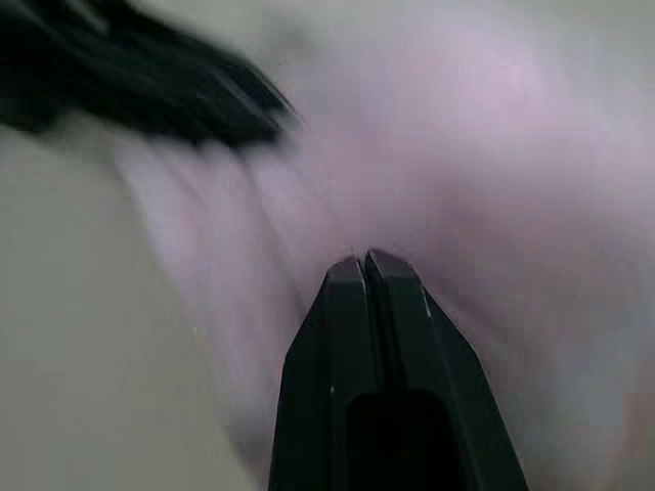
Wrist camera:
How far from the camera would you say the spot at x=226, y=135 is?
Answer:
11.5 cm
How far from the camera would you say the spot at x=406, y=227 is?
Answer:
10.0 cm
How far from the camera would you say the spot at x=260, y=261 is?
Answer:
10.0 cm
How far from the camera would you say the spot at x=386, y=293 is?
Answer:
7.1 cm
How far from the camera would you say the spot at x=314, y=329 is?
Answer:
6.9 cm
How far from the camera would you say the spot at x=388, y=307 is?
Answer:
6.8 cm
